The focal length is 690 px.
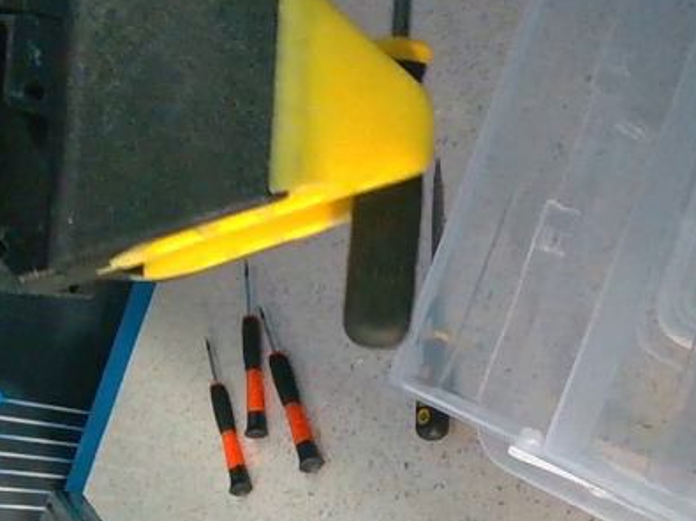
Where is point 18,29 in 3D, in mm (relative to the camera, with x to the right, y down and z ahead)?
(-48, -34, 107)

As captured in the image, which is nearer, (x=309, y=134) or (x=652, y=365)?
(x=309, y=134)

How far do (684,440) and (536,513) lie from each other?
77mm

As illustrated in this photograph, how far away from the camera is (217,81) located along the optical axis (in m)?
0.108

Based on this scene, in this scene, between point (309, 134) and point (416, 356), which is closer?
point (309, 134)

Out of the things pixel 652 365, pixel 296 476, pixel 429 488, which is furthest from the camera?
pixel 296 476

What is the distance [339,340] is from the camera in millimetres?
450

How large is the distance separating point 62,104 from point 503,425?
140 millimetres

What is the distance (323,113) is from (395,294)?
0.124 feet

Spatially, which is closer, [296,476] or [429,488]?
[429,488]

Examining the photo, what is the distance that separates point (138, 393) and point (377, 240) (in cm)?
55.8

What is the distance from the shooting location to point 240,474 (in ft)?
1.545

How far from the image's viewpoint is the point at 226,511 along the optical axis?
0.485 m

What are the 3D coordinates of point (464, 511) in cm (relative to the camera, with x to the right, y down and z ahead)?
(5.9, 12.8, 33.8)

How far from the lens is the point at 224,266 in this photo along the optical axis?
1.922ft

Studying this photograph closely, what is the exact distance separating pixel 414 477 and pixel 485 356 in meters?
0.174

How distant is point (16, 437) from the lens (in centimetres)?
69.3

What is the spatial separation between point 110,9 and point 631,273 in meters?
0.141

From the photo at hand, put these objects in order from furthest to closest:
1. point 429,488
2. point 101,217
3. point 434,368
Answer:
1. point 429,488
2. point 434,368
3. point 101,217

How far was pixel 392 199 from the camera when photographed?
0.132 metres

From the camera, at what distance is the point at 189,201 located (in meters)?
0.107

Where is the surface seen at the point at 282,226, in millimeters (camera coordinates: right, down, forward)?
(-13, -7, 144)

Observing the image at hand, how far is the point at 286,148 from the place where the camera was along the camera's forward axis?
0.361ft
